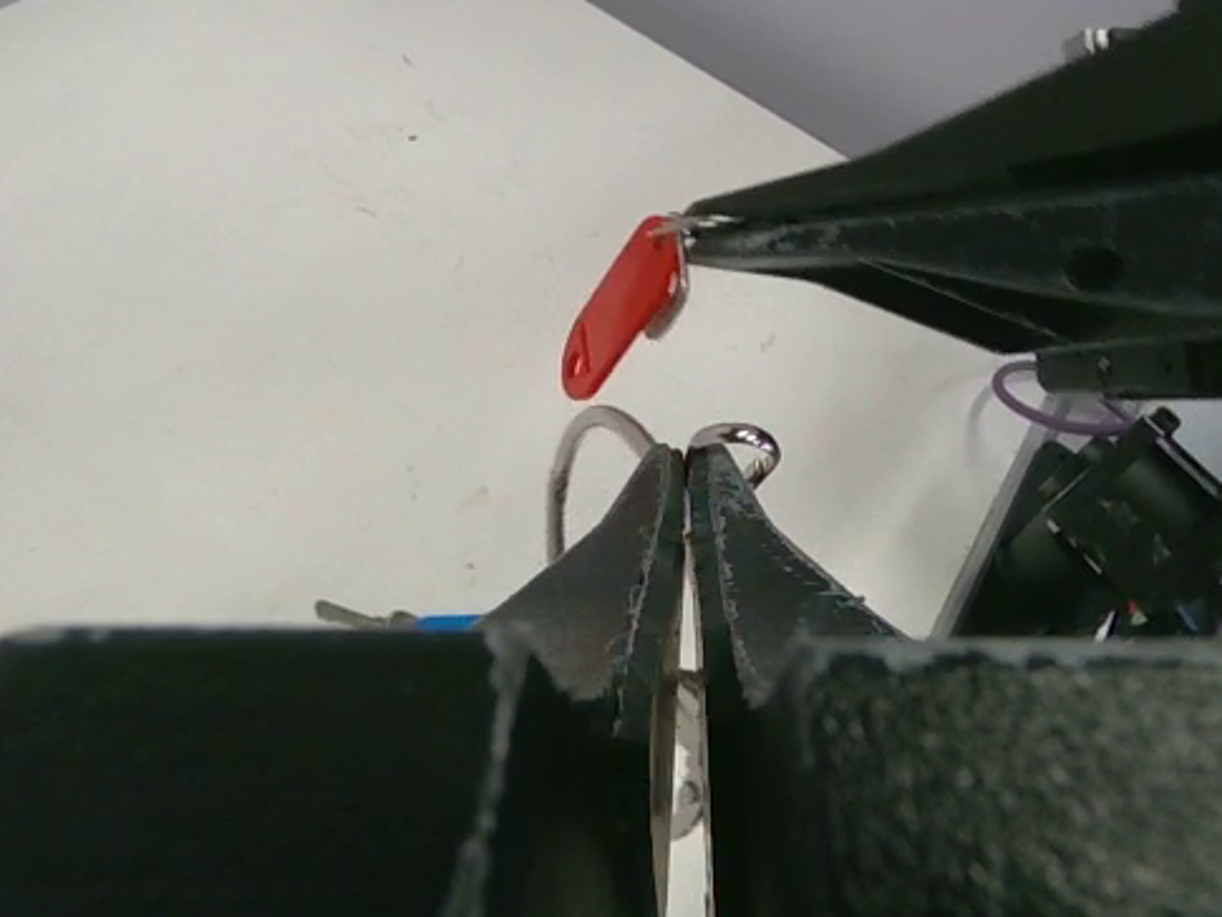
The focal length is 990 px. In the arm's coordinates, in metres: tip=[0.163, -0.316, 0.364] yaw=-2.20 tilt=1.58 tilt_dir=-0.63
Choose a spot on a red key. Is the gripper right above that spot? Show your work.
Red key: pixel (638, 288)
Going straight down, the gripper lands at: (484, 911)
Gap right in the picture ~ -0.007 m, ignoring height (the point only appears right of the landing spot because of the viewpoint)
Gap up in the picture ~ 0.057 m
Picture right, in the arm's axes = (cos(yaw), sin(yaw)) = (cos(-2.20), sin(-2.20)) = (-0.589, -0.808)
Picture up, in the arm's axes = (-sin(yaw), cos(yaw)) = (0.808, -0.589)
Move = gap right * picture right + gap up * picture up = -0.007 * (-0.589, -0.808) + 0.057 * (0.808, -0.589) = (0.050, -0.028) m
Goal = tip + move = (0.163, -0.316) + (0.050, -0.028) = (0.213, -0.344) m
Distance to move = sqrt(0.050**2 + (-0.028)**2) = 0.057 m
Lined up (within 0.02 m)? 0.057 >= 0.02, so no
